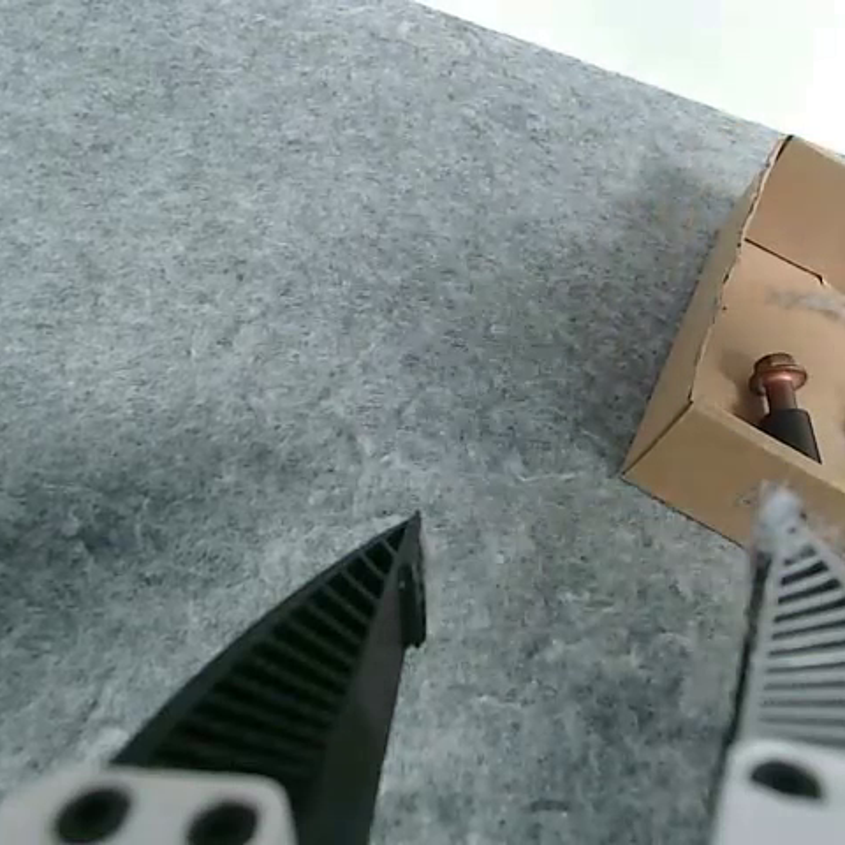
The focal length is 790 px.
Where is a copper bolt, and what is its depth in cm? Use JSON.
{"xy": [778, 377], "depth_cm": 29.2}
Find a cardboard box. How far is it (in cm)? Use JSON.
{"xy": [817, 242], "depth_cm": 33.3}
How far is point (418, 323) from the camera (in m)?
0.277
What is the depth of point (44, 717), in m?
0.185
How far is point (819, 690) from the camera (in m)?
0.088
